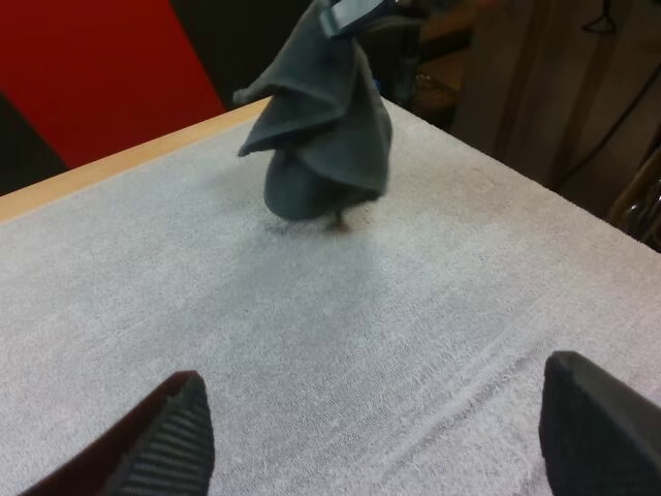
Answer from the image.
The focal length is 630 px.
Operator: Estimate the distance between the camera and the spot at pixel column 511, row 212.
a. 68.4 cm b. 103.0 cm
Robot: a.
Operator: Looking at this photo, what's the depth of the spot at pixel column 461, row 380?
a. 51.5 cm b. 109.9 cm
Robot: a.
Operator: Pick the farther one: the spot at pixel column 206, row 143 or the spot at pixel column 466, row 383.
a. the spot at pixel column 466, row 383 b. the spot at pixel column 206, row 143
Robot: b.
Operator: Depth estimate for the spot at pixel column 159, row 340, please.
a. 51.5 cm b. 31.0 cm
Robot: a.
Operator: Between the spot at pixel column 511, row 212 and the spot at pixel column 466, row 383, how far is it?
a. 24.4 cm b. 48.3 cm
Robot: a.
